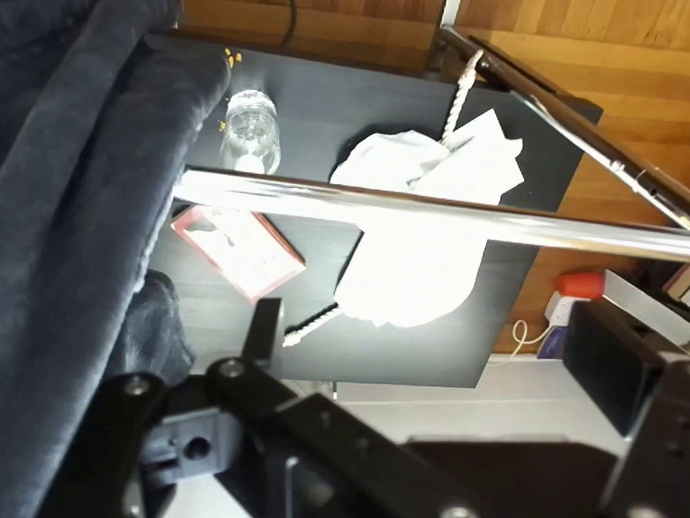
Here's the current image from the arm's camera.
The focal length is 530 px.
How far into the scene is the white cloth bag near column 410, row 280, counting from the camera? 852 millimeters
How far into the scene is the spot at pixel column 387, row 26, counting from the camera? 1086 millimeters
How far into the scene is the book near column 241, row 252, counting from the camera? 799 millimeters
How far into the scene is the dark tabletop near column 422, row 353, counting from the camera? 1018 millimeters
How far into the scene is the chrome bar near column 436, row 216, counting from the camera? 315 millimeters
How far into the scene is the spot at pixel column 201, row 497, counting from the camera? 1007 millimeters
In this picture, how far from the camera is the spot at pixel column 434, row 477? 76 millimeters
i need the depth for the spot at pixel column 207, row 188 276 millimeters
